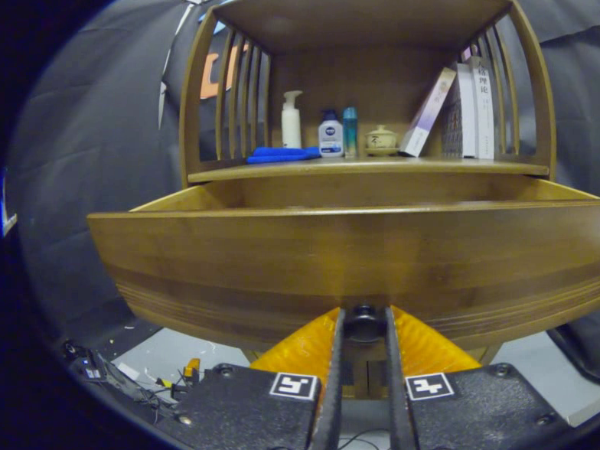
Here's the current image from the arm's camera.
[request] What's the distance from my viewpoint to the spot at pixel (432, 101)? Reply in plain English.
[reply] The spot at pixel (432, 101) sits about 37 centimetres away.
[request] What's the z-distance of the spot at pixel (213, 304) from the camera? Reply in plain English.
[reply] Maybe 17 centimetres.
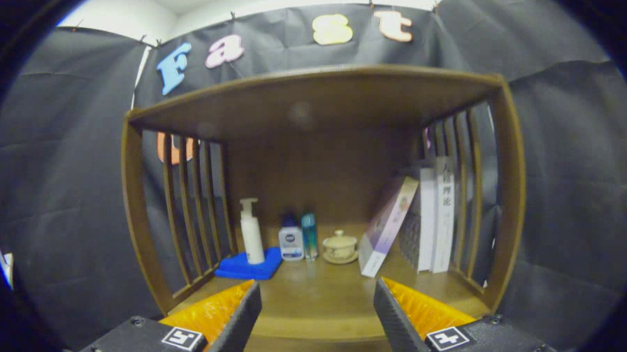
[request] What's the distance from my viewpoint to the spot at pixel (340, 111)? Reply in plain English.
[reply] The spot at pixel (340, 111) sits about 38 centimetres away.
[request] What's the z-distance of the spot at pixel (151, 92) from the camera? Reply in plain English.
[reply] Maybe 92 centimetres.
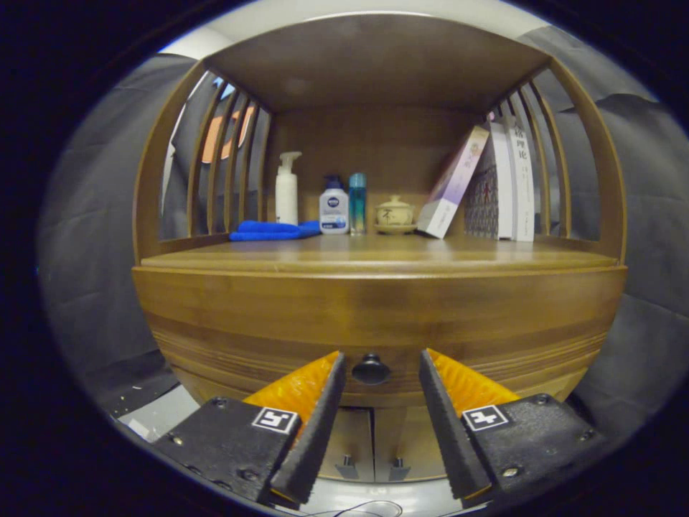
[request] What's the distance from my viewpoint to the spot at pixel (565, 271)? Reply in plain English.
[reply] The spot at pixel (565, 271) sits about 12 centimetres away.
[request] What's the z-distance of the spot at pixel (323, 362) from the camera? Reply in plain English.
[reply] Maybe 13 centimetres.
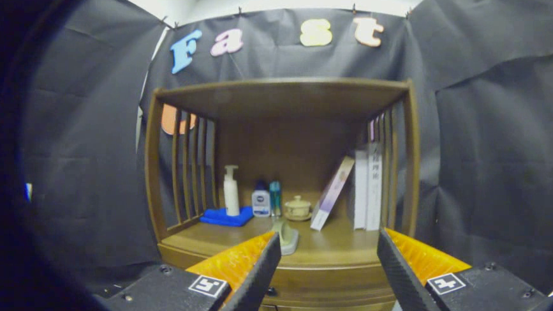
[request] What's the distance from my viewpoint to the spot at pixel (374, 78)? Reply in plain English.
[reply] The spot at pixel (374, 78) sits about 93 centimetres away.
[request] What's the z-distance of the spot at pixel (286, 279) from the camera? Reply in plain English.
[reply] Maybe 32 centimetres.
